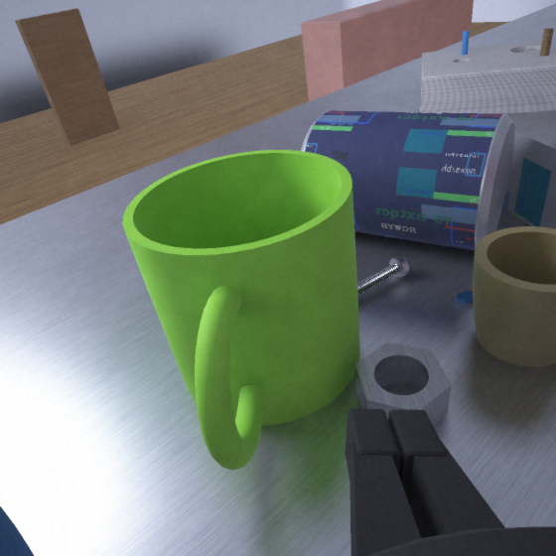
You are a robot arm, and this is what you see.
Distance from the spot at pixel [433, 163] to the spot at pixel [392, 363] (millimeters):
108
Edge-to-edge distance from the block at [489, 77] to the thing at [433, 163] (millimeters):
181
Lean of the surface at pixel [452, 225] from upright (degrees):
13
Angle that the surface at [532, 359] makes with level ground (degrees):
79
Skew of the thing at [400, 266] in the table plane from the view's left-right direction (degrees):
33
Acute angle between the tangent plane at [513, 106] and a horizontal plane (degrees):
90
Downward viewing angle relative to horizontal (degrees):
35
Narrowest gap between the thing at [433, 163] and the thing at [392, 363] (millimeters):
82
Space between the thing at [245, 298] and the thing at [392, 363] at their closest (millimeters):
5
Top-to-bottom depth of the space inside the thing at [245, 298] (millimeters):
82
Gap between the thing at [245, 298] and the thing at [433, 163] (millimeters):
49
